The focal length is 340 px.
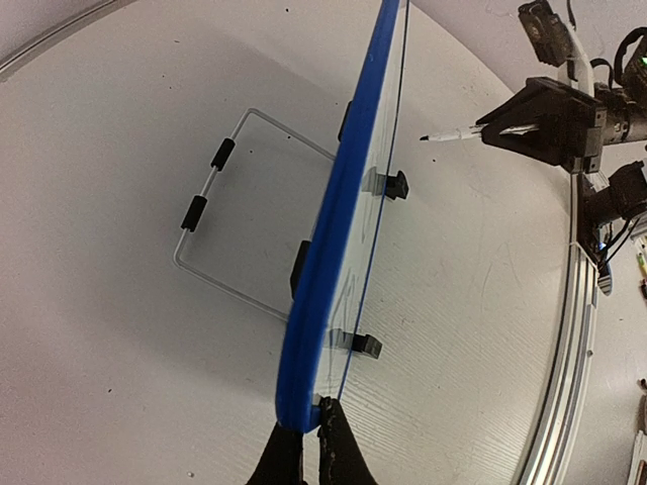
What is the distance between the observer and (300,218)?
0.29 metres

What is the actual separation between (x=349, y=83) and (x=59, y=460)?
460 mm

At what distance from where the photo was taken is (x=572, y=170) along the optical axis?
0.771ft

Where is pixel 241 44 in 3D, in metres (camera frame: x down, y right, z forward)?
(-0.215, -0.083, 0.341)

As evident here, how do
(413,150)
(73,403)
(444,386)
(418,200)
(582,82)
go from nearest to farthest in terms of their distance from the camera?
(73,403) < (582,82) < (444,386) < (418,200) < (413,150)

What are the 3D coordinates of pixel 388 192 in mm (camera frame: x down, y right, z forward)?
(-42, 71, 325)

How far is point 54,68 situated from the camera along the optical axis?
24.9 centimetres

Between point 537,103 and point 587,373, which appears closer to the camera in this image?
point 537,103

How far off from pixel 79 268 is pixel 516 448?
465 millimetres

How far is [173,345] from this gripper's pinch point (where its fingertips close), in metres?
0.16

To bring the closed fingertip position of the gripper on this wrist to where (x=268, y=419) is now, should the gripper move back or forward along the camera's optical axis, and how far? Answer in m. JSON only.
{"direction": "forward", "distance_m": 0.131}

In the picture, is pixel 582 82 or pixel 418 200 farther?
pixel 418 200

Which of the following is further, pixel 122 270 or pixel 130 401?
pixel 122 270

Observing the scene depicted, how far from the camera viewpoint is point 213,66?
12.47 inches

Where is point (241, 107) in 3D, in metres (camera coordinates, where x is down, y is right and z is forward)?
(-0.124, -0.071, 0.310)

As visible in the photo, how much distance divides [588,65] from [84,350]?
17.84 inches

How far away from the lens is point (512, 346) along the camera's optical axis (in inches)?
13.32

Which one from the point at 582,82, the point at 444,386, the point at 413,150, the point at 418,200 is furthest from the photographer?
the point at 413,150

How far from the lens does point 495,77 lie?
0.57m

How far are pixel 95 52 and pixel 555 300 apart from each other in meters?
0.65

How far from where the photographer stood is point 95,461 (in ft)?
0.55

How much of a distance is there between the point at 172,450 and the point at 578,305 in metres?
0.54

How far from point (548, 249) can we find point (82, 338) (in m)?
0.57

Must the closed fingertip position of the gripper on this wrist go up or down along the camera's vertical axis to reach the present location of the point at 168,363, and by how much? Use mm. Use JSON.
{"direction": "down", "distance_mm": 37}

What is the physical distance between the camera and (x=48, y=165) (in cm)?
22.3

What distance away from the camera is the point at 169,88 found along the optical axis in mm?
288

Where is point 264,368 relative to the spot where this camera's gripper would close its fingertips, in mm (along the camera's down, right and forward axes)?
(45, -37, 145)
